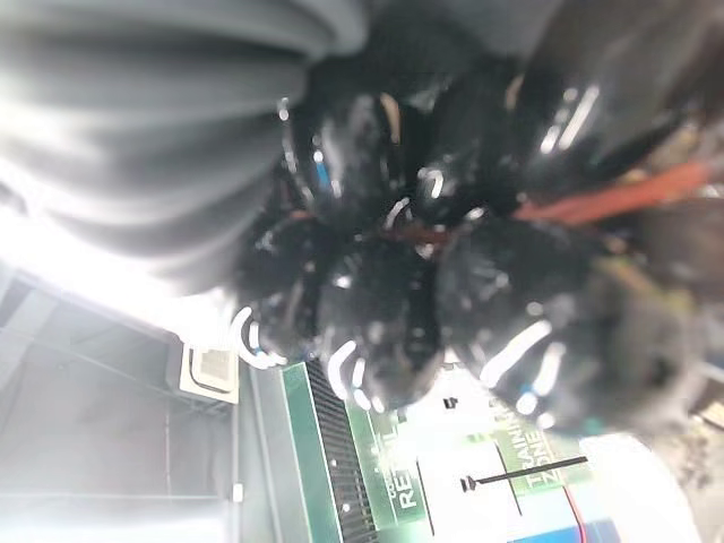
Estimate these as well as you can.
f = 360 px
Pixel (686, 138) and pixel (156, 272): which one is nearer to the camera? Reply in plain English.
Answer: Depth-wise, of pixel (686, 138) and pixel (156, 272), the nearer is pixel (686, 138).
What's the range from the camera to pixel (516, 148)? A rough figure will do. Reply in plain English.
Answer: Pixel (516, 148) is at a depth of 71mm.
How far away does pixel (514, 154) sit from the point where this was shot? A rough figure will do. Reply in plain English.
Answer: Pixel (514, 154) lies at roughly 71mm from the camera.
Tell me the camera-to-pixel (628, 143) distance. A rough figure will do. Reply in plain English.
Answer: Seen from the camera, pixel (628, 143) lies at a depth of 61mm.
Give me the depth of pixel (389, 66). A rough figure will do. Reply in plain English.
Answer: The depth of pixel (389, 66) is 70mm.
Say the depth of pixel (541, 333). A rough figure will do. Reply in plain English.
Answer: Measured from the camera, pixel (541, 333) is 60mm away.
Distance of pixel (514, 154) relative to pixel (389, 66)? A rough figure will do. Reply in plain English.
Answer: Measured point to point, pixel (389, 66) and pixel (514, 154) are 30mm apart.
